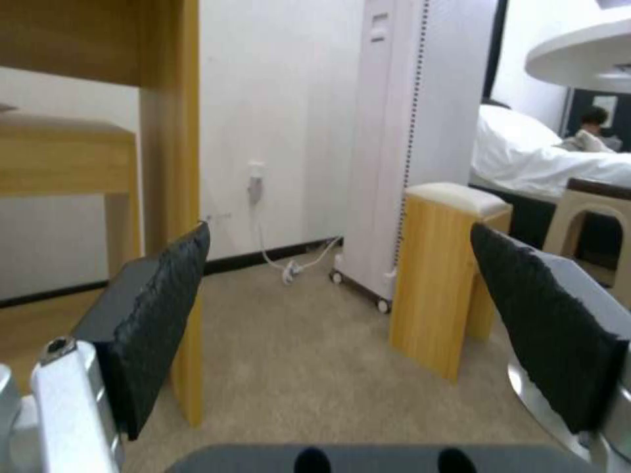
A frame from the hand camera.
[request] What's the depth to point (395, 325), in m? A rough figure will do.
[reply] 1.11
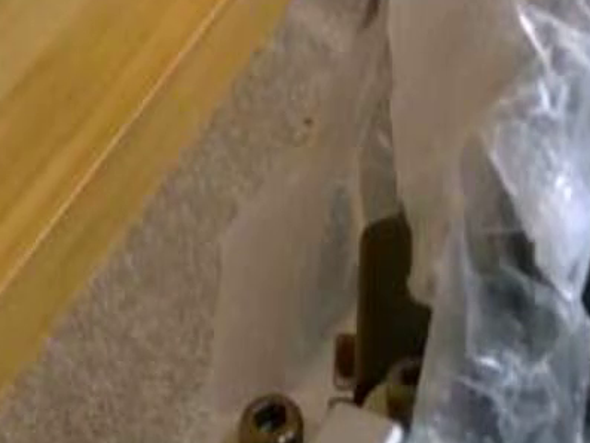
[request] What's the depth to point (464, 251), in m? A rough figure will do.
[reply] 0.09
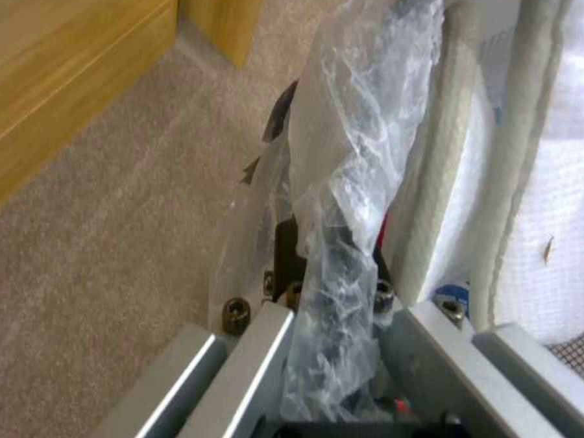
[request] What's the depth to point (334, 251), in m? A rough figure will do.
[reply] 0.10
